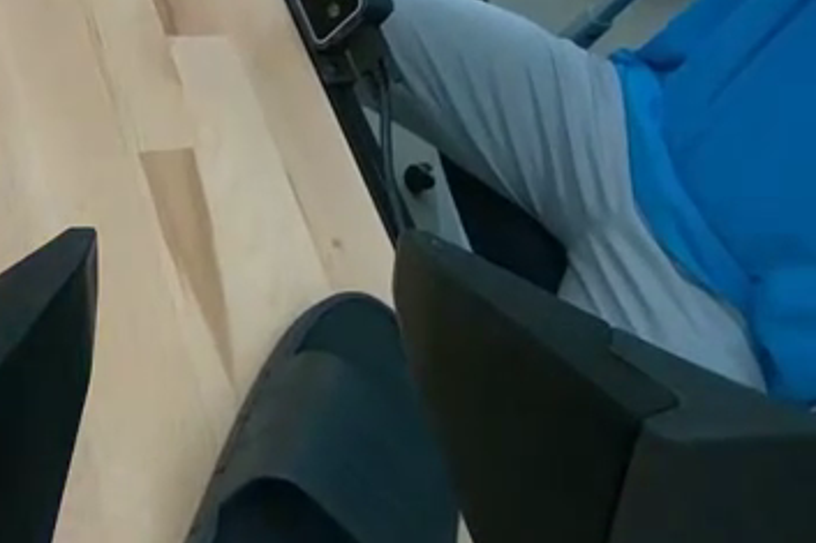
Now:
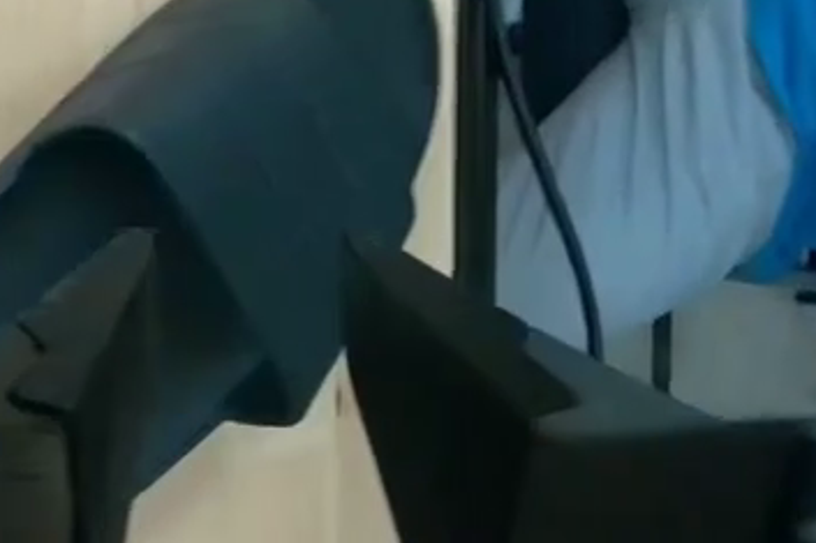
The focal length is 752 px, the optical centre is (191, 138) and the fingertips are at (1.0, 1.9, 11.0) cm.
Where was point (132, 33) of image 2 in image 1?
[243, 410]
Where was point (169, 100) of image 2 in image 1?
[294, 447]
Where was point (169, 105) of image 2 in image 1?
[295, 450]
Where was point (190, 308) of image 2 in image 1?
out of view
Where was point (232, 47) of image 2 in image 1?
[309, 400]
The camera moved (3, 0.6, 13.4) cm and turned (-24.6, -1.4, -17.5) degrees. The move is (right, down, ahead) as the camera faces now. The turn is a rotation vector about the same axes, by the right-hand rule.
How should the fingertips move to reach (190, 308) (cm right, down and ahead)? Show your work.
Same point in image 1: out of view, so can't triangulate
Estimated depth ≈ 20.2 cm
Right of the camera = (x − centre x) × depth ÷ focal length = (190 − 191) × 20.2 ÷ 752 = 0.0 cm
Down from the camera = (y − centre y) × depth ÷ focal length = (308 − 138) × 20.2 ÷ 752 = 4.6 cm
From the fingertips = (right, down, depth) − fingertips = (0.0, 4.6, 20.2) − (1.0, 1.9, 11.0) = (-1.0, 2.7, 9.2) cm
Between the fingers? no
